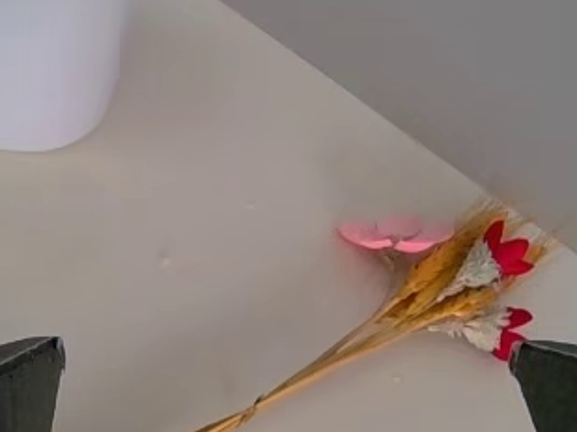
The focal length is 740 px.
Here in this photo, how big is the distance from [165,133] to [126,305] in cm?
9.6

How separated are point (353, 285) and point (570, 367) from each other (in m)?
0.246

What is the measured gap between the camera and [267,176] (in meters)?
0.355

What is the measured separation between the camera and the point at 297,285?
0.322 m

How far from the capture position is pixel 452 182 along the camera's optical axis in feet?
1.350

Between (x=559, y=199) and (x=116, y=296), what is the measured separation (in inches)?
11.04

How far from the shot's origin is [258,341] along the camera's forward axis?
0.972 feet

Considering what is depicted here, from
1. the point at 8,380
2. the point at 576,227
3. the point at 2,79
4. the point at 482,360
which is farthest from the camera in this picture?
the point at 576,227

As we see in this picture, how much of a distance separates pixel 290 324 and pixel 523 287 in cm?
14.3

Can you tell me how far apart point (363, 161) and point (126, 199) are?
0.441ft

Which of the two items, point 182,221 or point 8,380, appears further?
point 182,221

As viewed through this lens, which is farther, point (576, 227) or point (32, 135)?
point (576, 227)

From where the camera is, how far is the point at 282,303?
1.026ft

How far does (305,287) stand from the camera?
0.323m

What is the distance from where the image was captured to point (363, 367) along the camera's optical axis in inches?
12.22

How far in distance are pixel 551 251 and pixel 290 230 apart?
16.2 cm

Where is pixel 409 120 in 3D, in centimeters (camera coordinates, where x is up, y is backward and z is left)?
(5.3, -42.8, -6.7)

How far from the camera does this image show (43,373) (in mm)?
93

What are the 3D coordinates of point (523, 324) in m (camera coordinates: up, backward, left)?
(-0.054, -0.369, -0.115)

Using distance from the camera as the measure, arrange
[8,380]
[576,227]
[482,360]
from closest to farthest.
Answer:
[8,380], [482,360], [576,227]

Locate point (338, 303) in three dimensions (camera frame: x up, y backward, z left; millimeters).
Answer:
(-39, -325, -22)

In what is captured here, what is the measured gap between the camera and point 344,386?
11.84 inches
